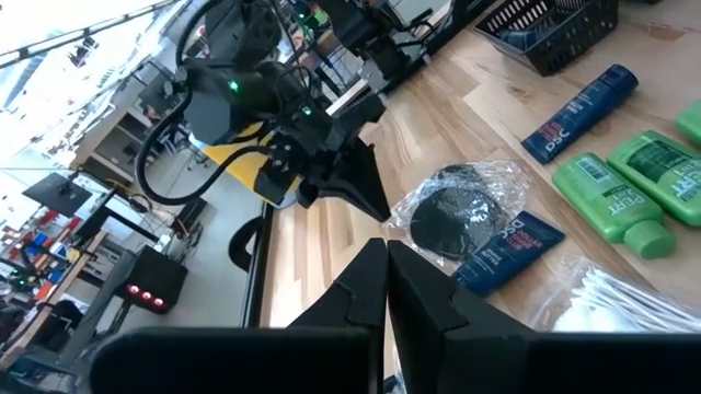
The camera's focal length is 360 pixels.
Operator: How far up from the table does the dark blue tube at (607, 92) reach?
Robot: approximately 0.028 meters
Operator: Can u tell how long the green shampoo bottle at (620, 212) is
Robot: approximately 0.098 meters
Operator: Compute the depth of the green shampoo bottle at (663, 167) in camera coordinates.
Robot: approximately 0.240 meters
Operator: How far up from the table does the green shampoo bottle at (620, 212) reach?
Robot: approximately 0.028 meters
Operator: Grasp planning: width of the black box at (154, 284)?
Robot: approximately 0.485 meters
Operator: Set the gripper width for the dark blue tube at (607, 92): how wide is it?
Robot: approximately 0.031 meters
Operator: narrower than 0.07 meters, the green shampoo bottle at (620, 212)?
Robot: yes
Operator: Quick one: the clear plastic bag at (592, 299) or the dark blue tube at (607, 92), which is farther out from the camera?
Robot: the dark blue tube
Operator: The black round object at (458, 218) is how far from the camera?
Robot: approximately 0.354 meters
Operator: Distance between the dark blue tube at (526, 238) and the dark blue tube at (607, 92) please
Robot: approximately 0.155 meters
